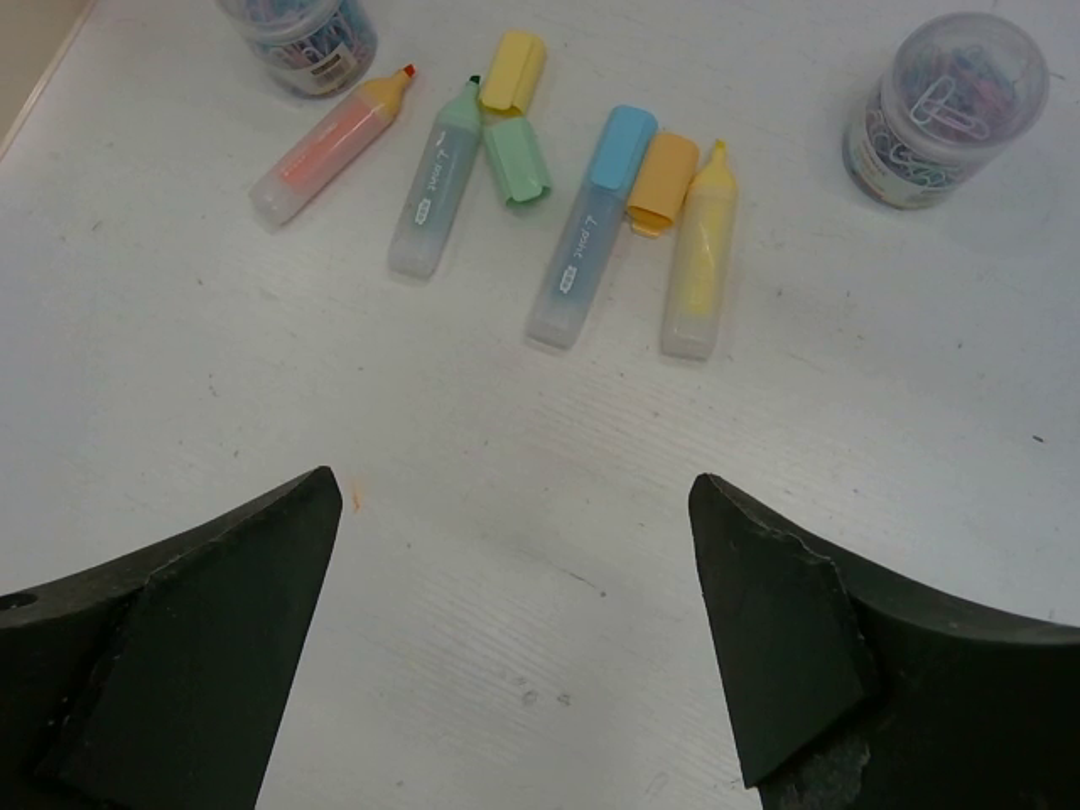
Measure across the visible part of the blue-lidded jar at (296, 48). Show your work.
True size ≈ 6.0 cm
Endpoints: (250, 48), (375, 48)
Size in the image = 375 − 250 = 125 px
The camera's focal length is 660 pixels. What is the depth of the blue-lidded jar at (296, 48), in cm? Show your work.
Depth = focal length × true size ÷ size in the image = 660 × 6.0 ÷ 125 = 31.7 cm
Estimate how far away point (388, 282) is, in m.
0.32
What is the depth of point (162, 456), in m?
0.32
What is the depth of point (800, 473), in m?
0.29
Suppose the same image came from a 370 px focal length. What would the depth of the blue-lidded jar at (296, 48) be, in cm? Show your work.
Depth = focal length × true size ÷ size in the image = 370 × 6.0 ÷ 125 = 17.8 cm
